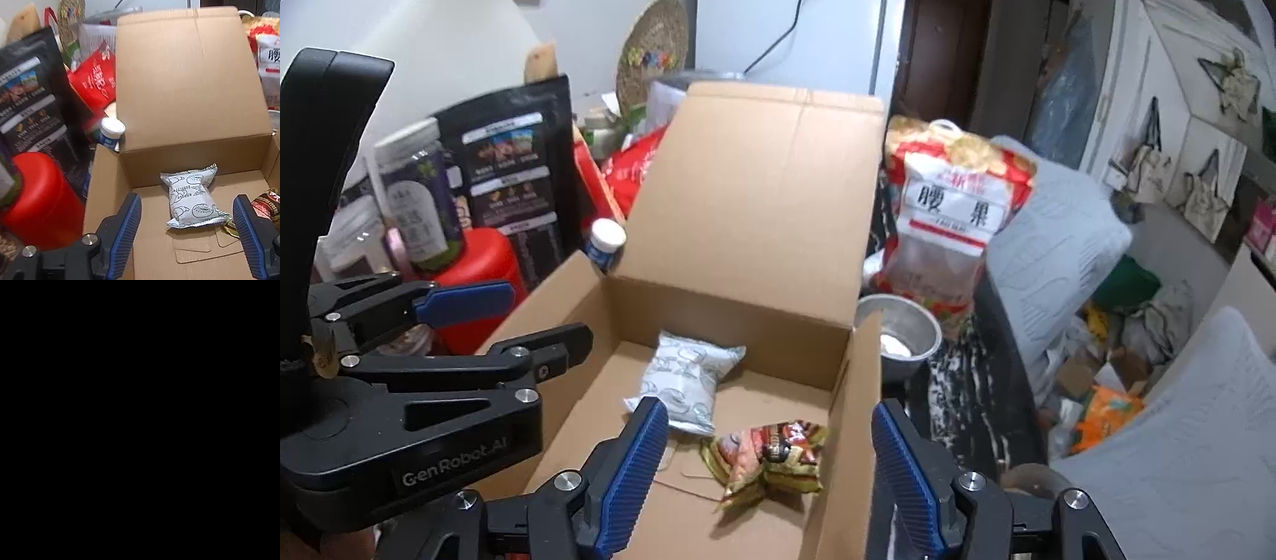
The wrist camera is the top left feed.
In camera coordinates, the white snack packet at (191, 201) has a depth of 27.1 cm.
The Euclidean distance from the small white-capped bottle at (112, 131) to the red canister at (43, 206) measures 13.1 cm.
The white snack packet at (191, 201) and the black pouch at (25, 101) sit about 25.4 cm from each other.
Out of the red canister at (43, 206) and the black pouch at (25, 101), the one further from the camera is the black pouch.
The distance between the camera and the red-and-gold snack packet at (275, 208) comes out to 22.0 cm.
